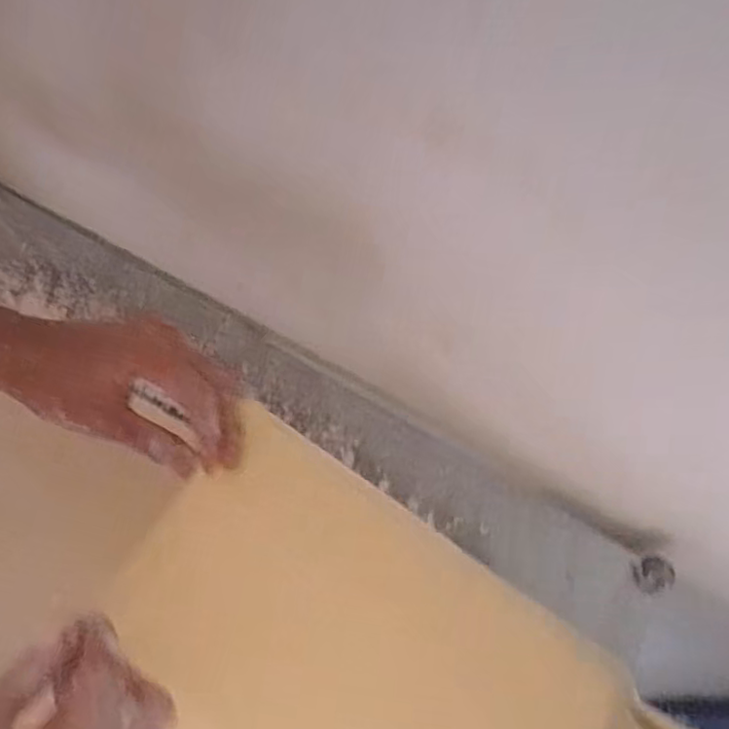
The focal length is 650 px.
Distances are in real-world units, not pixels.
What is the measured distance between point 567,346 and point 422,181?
183 millimetres

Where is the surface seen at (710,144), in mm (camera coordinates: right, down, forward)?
(167, -108, 338)

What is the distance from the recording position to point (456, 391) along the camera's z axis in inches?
20.50

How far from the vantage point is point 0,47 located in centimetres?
44.2

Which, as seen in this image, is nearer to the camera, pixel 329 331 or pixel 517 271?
pixel 517 271

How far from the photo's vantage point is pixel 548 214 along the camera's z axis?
1.250ft

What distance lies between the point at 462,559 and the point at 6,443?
335 mm

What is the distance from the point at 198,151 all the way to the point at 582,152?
9.70 inches

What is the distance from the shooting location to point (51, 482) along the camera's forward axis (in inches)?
17.22

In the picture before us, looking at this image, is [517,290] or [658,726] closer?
[517,290]

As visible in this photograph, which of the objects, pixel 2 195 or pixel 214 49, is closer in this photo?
pixel 214 49

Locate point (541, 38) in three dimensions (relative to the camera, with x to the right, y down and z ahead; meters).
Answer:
(0.063, -0.118, 0.245)

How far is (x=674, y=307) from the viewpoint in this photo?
17.32 inches

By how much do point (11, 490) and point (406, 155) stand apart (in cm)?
35.2

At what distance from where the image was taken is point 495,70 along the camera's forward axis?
0.871ft

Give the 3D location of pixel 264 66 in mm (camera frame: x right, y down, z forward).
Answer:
(-51, -148, 323)

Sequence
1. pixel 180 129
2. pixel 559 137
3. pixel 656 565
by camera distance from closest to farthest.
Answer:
pixel 559 137, pixel 180 129, pixel 656 565

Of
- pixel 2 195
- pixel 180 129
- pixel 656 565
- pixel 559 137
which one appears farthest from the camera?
pixel 2 195

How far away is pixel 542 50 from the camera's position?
9.97 inches

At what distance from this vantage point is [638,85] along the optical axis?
0.29 metres

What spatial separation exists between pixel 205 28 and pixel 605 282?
28.2cm

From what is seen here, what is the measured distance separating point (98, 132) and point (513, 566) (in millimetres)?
450

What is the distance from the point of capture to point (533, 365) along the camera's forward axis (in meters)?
0.49
